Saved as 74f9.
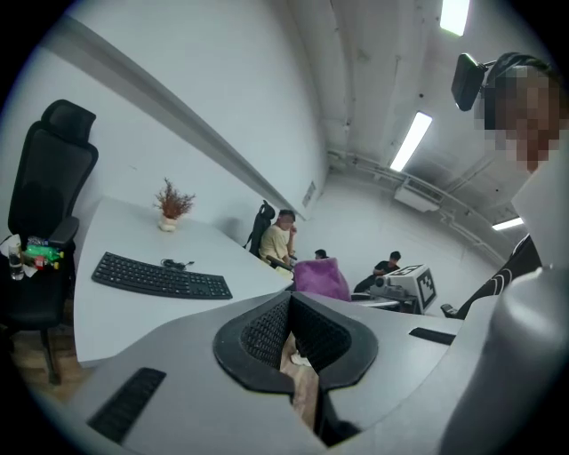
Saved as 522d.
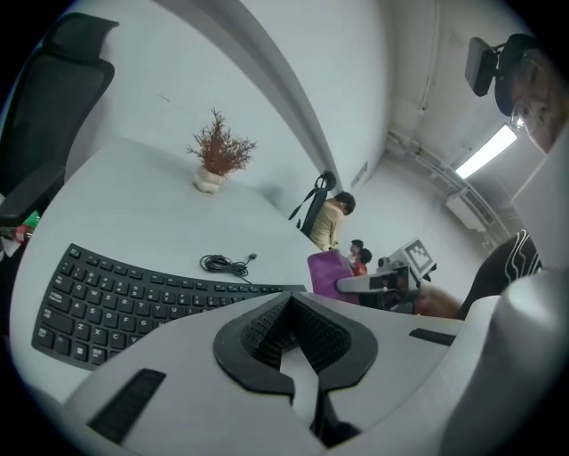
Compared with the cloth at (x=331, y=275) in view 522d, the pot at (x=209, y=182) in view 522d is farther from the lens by 0.205 metres.
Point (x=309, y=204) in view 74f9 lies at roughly 3.175 metres from the camera.
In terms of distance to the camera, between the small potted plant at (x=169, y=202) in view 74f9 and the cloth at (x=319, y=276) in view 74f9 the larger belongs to the small potted plant.
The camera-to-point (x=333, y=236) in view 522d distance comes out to 1.033 metres.
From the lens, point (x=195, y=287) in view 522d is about 0.154 metres away.
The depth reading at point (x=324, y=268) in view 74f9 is 0.200 metres.
